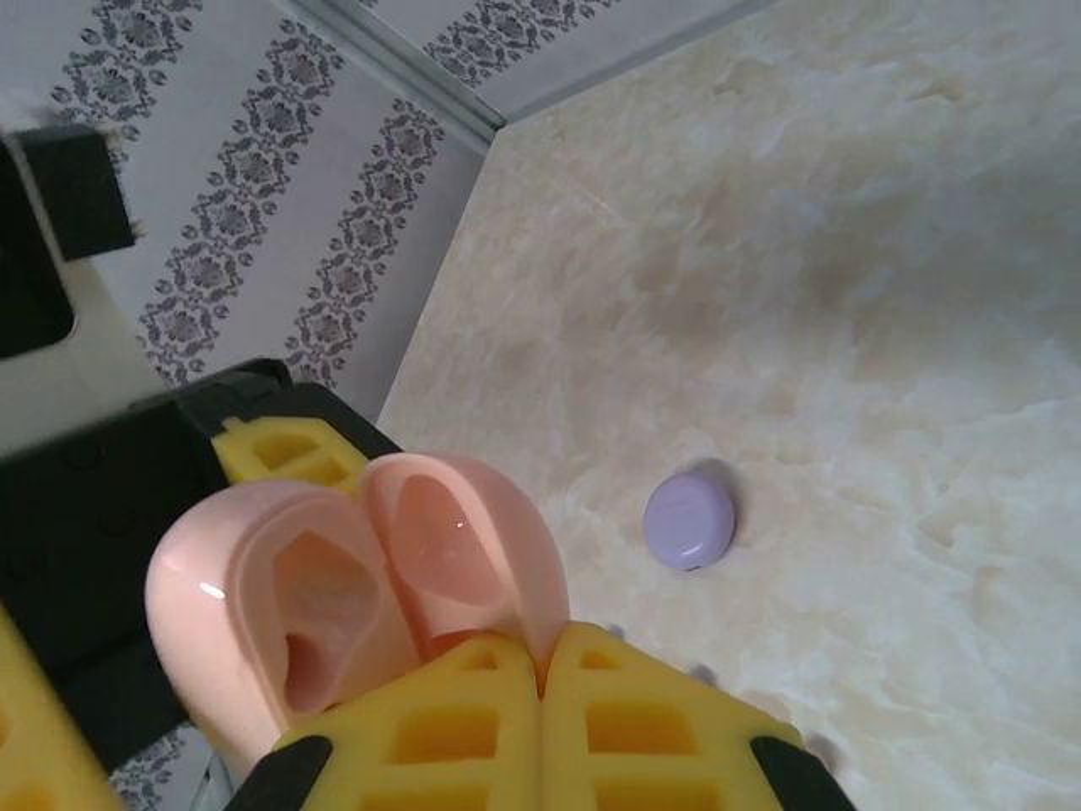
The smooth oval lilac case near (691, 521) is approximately 5.0 centimetres in width.
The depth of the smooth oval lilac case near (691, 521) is 31.9 centimetres.
